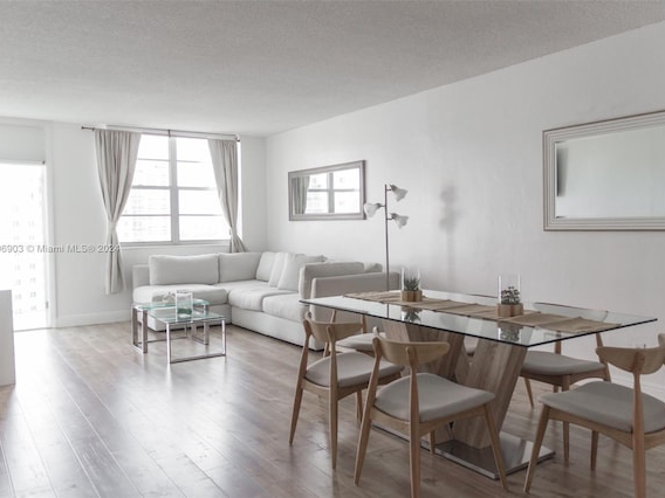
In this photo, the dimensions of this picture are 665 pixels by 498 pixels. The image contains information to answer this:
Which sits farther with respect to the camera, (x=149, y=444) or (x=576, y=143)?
(x=576, y=143)

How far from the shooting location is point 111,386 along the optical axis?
14.3 ft

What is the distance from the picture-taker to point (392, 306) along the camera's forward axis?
3.29 metres

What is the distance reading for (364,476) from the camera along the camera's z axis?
2.70m

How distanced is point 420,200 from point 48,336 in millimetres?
4388

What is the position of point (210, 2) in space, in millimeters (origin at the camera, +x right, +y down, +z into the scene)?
(-687, -1386, 3234)

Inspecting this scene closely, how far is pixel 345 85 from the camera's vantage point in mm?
5143

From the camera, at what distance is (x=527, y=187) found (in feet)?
14.7

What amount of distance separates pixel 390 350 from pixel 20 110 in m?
5.54

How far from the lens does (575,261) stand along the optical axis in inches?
164

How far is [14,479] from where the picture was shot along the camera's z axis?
109 inches

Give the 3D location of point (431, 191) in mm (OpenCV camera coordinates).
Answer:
(932, -545, 5369)

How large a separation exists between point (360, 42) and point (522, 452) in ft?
9.11

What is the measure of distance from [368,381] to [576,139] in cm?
245

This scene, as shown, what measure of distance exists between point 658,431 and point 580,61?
2818 millimetres

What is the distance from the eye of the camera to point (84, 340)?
6142 mm

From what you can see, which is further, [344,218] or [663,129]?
[344,218]

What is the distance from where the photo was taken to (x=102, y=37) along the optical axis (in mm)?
3802

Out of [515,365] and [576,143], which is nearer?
[515,365]

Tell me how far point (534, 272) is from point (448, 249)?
3.04ft

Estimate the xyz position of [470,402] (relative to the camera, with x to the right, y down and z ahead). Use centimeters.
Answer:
(60, 68, 250)

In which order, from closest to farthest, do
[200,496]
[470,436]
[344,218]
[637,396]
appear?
[637,396] → [200,496] → [470,436] → [344,218]

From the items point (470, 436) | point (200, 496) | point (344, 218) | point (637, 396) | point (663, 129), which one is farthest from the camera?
point (344, 218)
